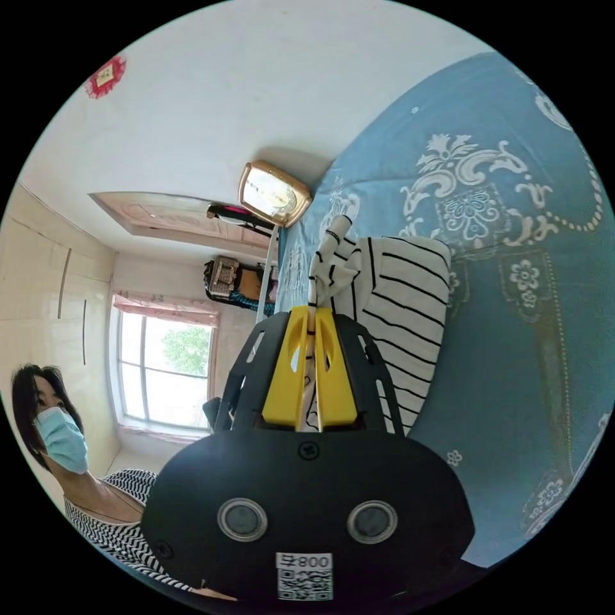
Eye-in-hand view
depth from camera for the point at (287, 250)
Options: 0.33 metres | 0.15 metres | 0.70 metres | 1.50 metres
1.50 metres
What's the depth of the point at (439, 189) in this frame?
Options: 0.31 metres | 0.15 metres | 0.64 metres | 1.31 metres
0.31 metres
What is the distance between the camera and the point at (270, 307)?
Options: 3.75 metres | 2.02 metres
3.75 metres
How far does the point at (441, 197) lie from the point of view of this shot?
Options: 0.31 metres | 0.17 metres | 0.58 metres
0.31 metres
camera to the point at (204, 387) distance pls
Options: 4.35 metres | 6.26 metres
4.35 metres
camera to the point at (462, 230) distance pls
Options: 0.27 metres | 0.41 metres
0.27 metres
